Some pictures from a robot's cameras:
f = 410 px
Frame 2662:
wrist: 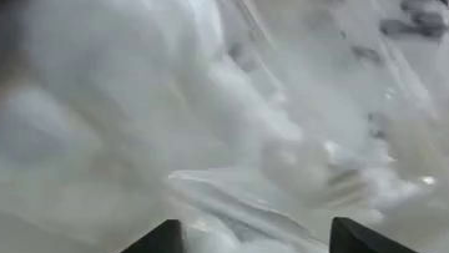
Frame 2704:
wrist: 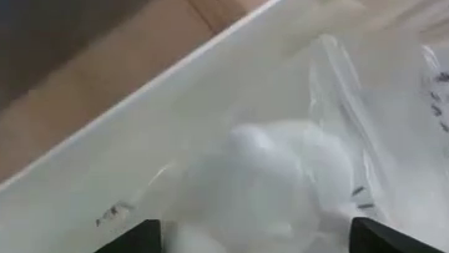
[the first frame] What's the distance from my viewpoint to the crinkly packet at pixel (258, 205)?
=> Approx. 5.1 inches
